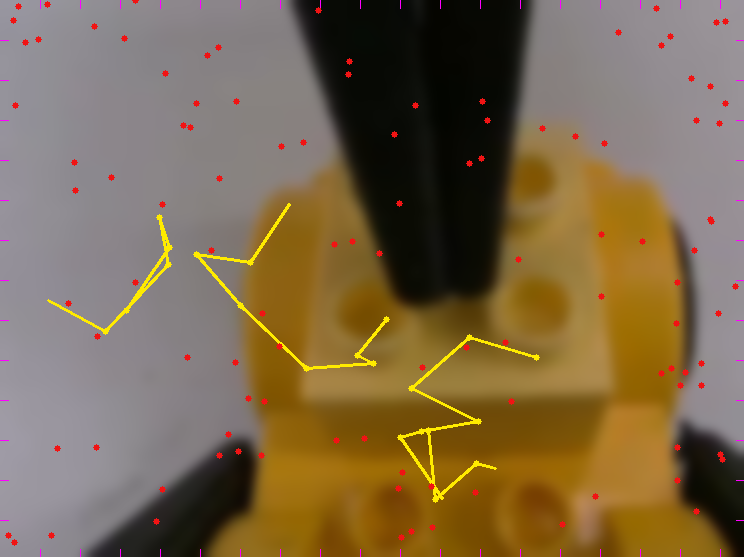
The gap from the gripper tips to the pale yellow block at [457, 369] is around 2.8cm.
